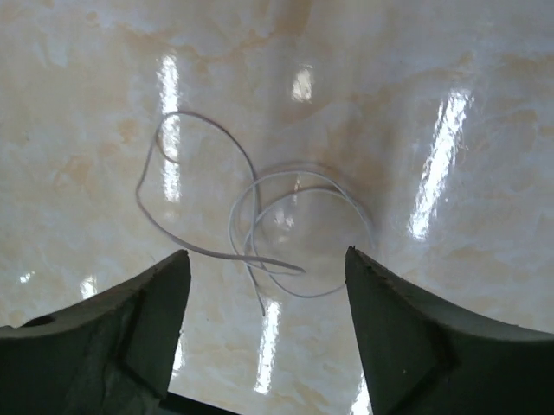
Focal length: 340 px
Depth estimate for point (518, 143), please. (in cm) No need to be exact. 15 centimeters.
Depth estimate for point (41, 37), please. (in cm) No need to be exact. 19 centimeters.
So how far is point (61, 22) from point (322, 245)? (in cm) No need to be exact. 19 centimeters.
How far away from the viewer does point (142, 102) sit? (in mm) 187 millimeters.
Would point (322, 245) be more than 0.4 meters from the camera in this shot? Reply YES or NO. NO.
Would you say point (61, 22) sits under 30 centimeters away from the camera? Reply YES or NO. YES.
